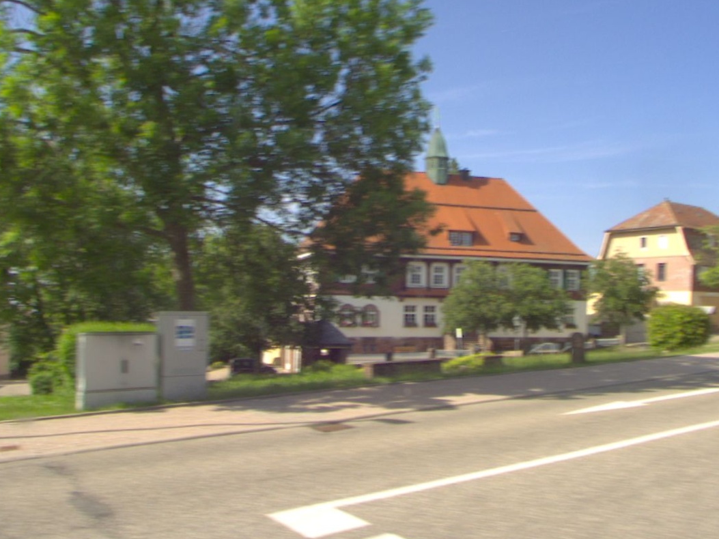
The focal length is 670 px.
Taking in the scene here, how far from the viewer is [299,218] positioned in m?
12.0

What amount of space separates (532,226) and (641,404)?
194ft

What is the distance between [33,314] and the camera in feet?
68.2

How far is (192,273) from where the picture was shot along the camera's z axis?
1401cm

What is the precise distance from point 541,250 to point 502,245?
4.12m

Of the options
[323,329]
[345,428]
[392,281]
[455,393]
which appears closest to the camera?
[345,428]

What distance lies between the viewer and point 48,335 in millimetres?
20827

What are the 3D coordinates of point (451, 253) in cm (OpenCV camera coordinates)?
(848, -136, 6178)

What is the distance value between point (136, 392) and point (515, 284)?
45.3 meters

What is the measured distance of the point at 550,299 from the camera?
53.8 metres

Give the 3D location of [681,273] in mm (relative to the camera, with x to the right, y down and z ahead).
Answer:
(32842, 424, 68369)

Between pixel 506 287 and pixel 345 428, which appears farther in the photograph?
pixel 506 287

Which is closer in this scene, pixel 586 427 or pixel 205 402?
pixel 586 427

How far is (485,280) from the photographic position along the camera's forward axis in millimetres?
52155

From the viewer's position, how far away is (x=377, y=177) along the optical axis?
499 inches

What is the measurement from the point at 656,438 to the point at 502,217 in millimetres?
60819

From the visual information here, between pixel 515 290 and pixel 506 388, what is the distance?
42.3m

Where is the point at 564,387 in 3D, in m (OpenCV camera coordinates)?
(3.98, 2.19, 12.84)

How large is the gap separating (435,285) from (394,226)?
49.4 metres

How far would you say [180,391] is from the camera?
10755 millimetres

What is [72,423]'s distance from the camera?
8646 mm

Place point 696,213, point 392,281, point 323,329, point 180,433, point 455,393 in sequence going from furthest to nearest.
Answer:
point 696,213 > point 323,329 > point 392,281 > point 455,393 > point 180,433

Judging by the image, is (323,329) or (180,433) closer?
(180,433)
